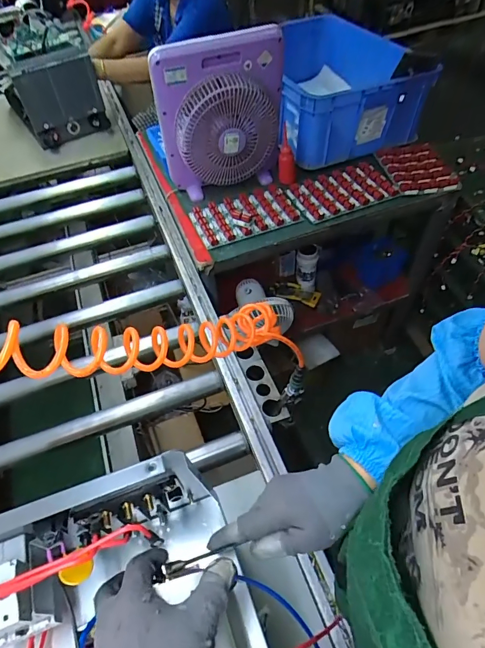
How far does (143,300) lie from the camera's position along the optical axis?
96.0 cm

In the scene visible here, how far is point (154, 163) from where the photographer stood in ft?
4.075

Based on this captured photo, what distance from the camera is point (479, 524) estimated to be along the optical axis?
214 millimetres

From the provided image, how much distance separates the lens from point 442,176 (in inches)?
43.91

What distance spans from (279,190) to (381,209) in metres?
0.279

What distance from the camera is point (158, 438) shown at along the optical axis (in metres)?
1.172

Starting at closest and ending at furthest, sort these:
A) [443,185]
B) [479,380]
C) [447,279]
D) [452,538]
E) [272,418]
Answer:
[452,538]
[479,380]
[272,418]
[443,185]
[447,279]

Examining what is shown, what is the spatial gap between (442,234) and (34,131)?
1.418 metres

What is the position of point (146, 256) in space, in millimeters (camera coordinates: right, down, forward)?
(-258, -176, 1061)

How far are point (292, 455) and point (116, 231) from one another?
0.909m

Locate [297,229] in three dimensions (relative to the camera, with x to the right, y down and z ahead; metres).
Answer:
(0.140, -0.238, 1.031)

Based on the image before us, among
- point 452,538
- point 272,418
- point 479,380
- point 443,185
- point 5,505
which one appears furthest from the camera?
point 443,185

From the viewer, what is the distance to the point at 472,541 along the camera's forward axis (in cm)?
21.3

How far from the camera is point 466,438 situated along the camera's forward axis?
0.244 meters

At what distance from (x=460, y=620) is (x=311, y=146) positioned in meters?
1.153

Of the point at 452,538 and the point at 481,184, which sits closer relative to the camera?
the point at 452,538

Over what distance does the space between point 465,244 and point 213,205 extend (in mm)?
722

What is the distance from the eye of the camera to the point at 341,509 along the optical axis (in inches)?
14.15

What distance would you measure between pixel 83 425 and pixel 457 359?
26.34 inches

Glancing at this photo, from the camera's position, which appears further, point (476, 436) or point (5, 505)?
point (5, 505)

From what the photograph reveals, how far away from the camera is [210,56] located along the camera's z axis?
0.908 meters

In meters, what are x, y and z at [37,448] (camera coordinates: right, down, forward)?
(-0.392, 0.238, 0.731)
